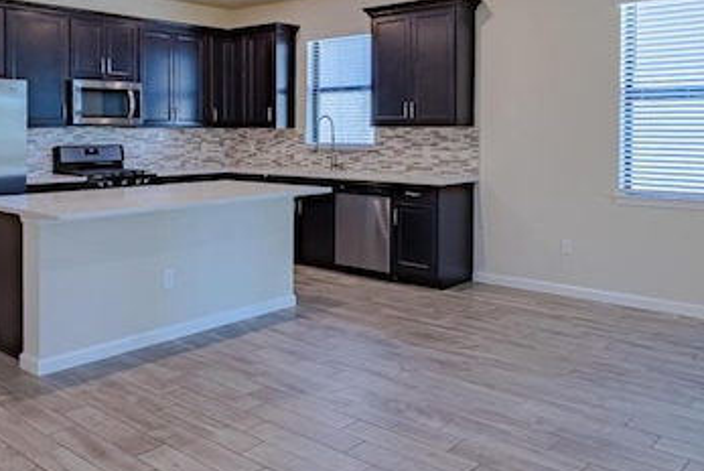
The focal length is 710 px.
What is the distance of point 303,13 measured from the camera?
7448 millimetres

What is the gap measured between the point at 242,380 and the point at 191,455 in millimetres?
898

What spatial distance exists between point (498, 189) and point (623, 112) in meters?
1.20

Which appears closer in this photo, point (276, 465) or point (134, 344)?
point (276, 465)

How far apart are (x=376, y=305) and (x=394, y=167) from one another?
182 centimetres

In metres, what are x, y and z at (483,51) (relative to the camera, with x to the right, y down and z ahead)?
(1.13, -1.60, 6.22)

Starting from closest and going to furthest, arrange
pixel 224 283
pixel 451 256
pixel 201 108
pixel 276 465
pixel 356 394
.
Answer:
pixel 276 465 → pixel 356 394 → pixel 224 283 → pixel 451 256 → pixel 201 108

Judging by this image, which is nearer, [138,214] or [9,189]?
[138,214]

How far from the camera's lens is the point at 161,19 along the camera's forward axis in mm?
7335

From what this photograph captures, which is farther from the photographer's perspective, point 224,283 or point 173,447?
point 224,283

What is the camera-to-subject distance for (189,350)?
437 cm

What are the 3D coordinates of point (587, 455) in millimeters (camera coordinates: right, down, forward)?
(970, 912, 3164)

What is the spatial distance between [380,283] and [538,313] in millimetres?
1457

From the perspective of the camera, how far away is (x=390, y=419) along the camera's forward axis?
3462mm

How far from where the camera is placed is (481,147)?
20.9 feet

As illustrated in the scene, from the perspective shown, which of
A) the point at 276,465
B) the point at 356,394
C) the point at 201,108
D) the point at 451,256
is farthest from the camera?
the point at 201,108

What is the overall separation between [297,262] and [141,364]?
10.4 feet

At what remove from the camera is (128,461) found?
2.92 metres

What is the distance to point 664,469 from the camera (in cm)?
307

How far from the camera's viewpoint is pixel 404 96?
642 cm

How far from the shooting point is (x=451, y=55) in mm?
6103

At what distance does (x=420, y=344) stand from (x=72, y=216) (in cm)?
229

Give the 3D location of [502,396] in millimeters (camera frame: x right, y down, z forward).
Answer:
(747, 810, 3776)
